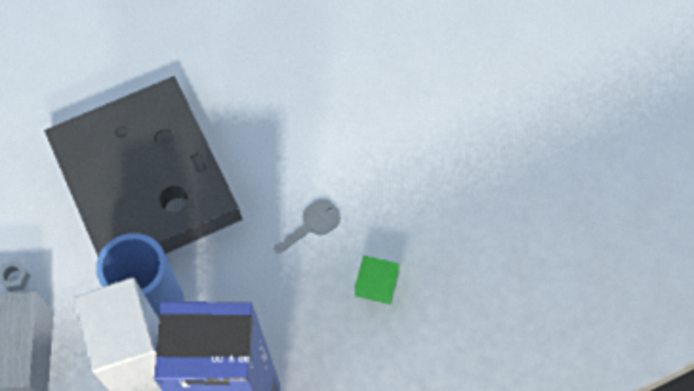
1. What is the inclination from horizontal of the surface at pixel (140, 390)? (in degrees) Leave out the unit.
90
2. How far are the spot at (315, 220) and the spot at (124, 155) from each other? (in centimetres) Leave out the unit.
15.1
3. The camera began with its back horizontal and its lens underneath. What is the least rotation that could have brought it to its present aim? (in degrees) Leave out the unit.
25
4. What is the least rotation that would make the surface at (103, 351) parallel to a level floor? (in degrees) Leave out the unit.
0
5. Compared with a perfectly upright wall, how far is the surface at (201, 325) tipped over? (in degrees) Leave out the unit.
90
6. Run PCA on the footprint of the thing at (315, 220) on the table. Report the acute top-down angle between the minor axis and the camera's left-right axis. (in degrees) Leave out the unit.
57
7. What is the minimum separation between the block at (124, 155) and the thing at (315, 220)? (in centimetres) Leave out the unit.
3.3
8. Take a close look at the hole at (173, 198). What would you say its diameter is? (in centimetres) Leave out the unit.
2.1
